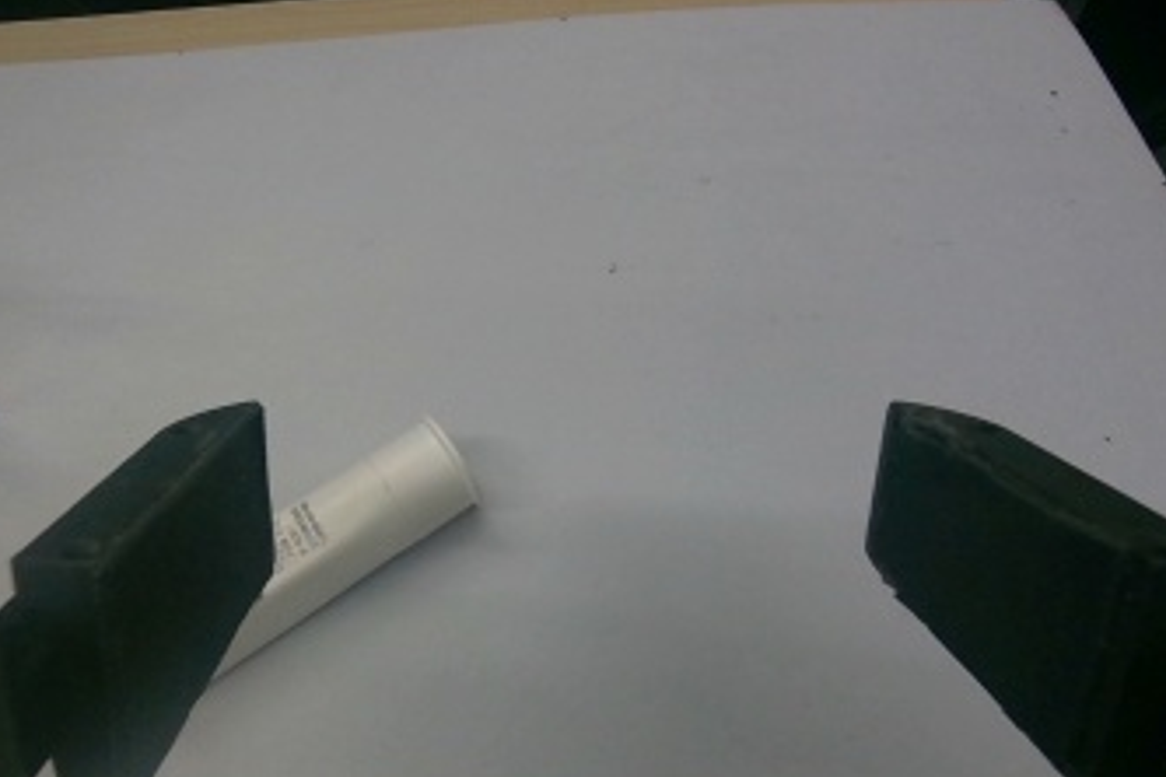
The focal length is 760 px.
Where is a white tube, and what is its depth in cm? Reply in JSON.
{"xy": [362, 530], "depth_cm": 17.3}
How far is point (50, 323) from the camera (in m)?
0.270
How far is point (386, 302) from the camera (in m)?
0.247
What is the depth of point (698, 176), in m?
0.261
